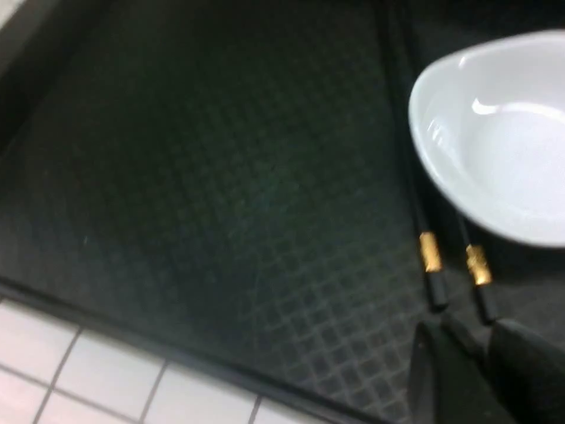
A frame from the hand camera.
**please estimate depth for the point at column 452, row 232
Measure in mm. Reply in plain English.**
Estimated at 289 millimetres.

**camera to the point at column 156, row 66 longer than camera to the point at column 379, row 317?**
yes

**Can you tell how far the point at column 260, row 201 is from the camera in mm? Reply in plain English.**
I'd estimate 305 millimetres.

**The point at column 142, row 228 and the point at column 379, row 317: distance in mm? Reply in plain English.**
I get 139 millimetres.

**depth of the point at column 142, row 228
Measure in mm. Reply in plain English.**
Estimated at 301 millimetres.

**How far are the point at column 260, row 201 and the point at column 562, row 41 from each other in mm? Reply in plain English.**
192 millimetres

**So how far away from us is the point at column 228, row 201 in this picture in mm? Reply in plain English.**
Around 307 millimetres.

